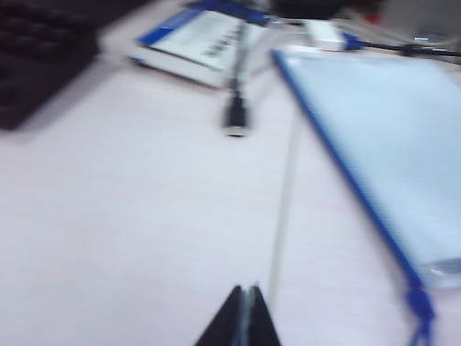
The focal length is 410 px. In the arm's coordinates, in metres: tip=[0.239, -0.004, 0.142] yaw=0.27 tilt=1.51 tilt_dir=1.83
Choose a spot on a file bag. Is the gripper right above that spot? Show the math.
File bag: pixel (433, 162)
Spot straight below the gripper: below the picture
Offset right in the picture ≈ 0.169 m
Offset up in the picture ≈ 0.254 m
Picture right, in the arm's axes = (cos(yaw), sin(yaw)) = (cos(0.27), sin(0.27)) = (0.964, 0.267)
Picture up, in the arm's axes = (-sin(yaw), cos(yaw)) = (-0.267, 0.964)
Move = offset right × picture right + offset up × picture up = 0.169 × (0.964, 0.267) + 0.254 × (-0.267, 0.964) = (0.095, 0.290) m
New position = tip + move = (0.239, -0.004) + (0.095, 0.290) = (0.334, 0.286) m
Length of the move = √(0.095² + 0.290²) = 0.305 m
Lined up (within 0.02 m)? 0.305 ≥ 0.02, so no
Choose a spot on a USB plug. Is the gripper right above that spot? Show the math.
USB plug: pixel (234, 118)
Spot straight below the gripper: below the picture
Offset right in the picture ≈ -0.020 m
Offset up in the picture ≈ 0.248 m
Picture right, in the arm's axes = (cos(yaw), sin(yaw)) = (cos(0.27), sin(0.27)) = (0.964, 0.267)
Picture up, in the arm's axes = (-sin(yaw), cos(yaw)) = (-0.267, 0.964)
Move = offset right × picture right + offset up × picture up = -0.020 × (0.964, 0.267) + 0.248 × (-0.267, 0.964) = (-0.085, 0.234) m
New position = tip + move = (0.239, -0.004) + (-0.085, 0.234) = (0.154, 0.230) m
Length of the move = √((-0.085)² + 0.234²) = 0.249 m
Lined up (within 0.02 m)? 0.249 ≥ 0.02, so no
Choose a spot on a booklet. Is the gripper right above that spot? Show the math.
Booklet: pixel (201, 44)
Spot straight below the gripper: below the picture
Offset right in the picture ≈ -0.069 m
Offset up in the picture ≈ 0.352 m
Picture right, in the arm's axes = (cos(yaw), sin(yaw)) = (cos(0.27), sin(0.27)) = (0.964, 0.267)
Picture up, in the arm's axes = (-sin(yaw), cos(yaw)) = (-0.267, 0.964)
Move = offset right × picture right + offset up × picture up = -0.069 × (0.964, 0.267) + 0.352 × (-0.267, 0.964) = (-0.161, 0.321) m
New position = tip + move = (0.239, -0.004) + (-0.161, 0.321) = (0.078, 0.317) m
Length of the move = √((-0.161)² + 0.321²) = 0.359 m
Lined up (within 0.02 m)? 0.359 ≥ 0.02, so no
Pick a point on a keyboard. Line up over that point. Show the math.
Keyboard: pixel (29, 53)
Spot straight below the gripper: below the picture
Offset right in the picture ≈ -0.185 m
Offset up in the picture ≈ 0.248 m
Picture right, in the arm's axes = (cos(yaw), sin(yaw)) = (cos(0.27), sin(0.27)) = (0.964, 0.267)
Picture up, in the arm's axes = (-sin(yaw), cos(yaw)) = (-0.267, 0.964)
Move = offset right × picture right + offset up × picture up = -0.185 × (0.964, 0.267) + 0.248 × (-0.267, 0.964) = (-0.245, 0.190) m
New position = tip + move = (0.239, -0.004) + (-0.245, 0.190) = (-0.006, 0.186) m
Length of the move = √((-0.245)² + 0.190²) = 0.310 m
Lined up to begin with (within 0.02 m)? 0.310 ≥ 0.02, so no
